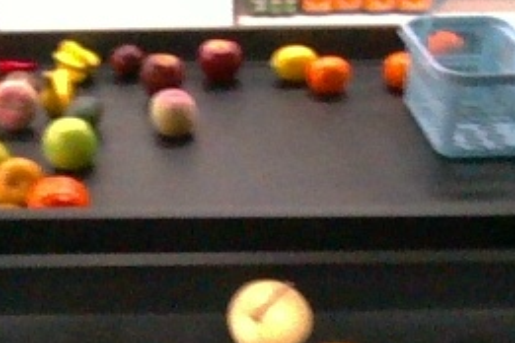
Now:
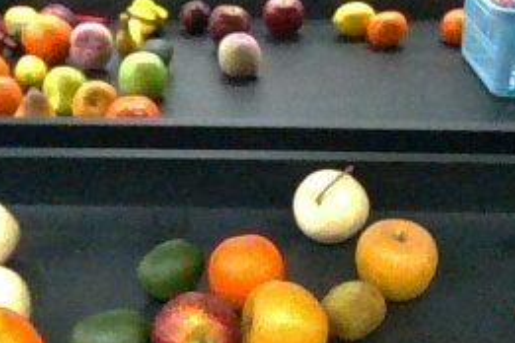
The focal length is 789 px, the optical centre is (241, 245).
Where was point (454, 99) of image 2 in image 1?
[399, 161]
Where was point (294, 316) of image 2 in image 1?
out of view
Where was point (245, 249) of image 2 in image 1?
out of view
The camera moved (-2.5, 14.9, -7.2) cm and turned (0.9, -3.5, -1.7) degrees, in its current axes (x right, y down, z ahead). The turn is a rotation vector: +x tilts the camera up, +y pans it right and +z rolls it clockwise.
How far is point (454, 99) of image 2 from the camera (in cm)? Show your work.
Same point in image 1: (399, 161)
Lens distortion: small
Without the rotation = (399, 161) rotated by (-0.9, 3.5, 1.7) degrees = (452, 178)
Shift in y = 178 − 99 = 79 px
Pixels from centre = 178 − 245 = -67 px
Depth = (focal length × move down − pixels from centre × move ahead) / shift = (789 × 14.9 − (-67) × (-7.2)) / 79 = (11756.1 − 482.4) / 79 = 11273.7 / 79 = 142.7 cm
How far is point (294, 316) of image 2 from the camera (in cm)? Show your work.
Same point in image 1: out of view, so can't triangulate
Depth ≈ 73.9 cm
